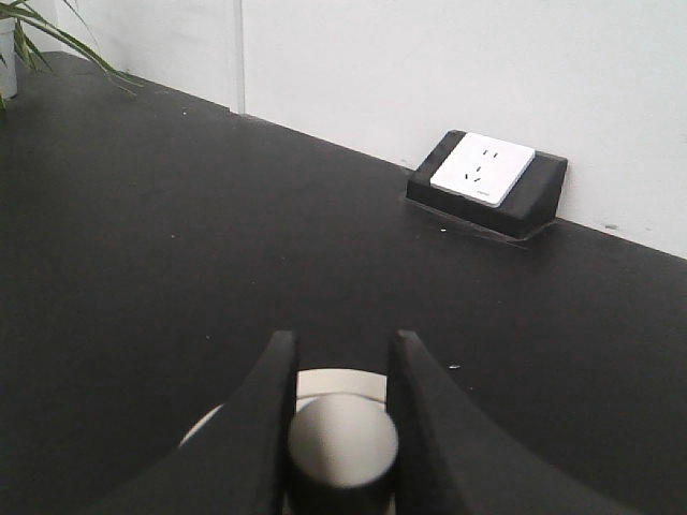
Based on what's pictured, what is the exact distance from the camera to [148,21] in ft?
3.44

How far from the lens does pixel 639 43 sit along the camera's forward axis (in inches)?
19.51

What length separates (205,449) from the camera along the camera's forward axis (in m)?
0.08

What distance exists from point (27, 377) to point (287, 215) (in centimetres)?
29.7

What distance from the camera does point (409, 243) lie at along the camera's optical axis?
20.87 inches

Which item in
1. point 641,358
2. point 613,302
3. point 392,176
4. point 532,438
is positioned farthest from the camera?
point 392,176

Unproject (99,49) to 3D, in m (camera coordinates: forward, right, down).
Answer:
(1.217, -0.550, -0.428)

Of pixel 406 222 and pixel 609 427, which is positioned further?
pixel 406 222

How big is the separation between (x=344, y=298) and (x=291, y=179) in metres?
0.27

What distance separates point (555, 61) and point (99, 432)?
0.53 m

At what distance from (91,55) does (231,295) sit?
0.81 metres

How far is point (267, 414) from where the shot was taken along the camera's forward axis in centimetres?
8.5

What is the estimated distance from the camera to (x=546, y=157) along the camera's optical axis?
576 mm

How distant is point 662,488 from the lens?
11.33 inches

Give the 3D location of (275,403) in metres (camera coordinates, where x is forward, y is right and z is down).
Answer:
(0.087, -0.011, 0.027)

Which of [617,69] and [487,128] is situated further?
[487,128]

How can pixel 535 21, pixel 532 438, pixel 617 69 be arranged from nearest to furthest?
pixel 532 438, pixel 617 69, pixel 535 21

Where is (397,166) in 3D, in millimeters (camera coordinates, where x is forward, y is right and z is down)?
(726, 76, -98)

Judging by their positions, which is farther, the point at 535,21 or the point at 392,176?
the point at 392,176

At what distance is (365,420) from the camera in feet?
0.33

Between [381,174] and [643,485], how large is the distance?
0.48m

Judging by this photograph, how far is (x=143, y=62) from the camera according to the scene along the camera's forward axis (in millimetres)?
1110

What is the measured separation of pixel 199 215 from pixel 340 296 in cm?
20.9
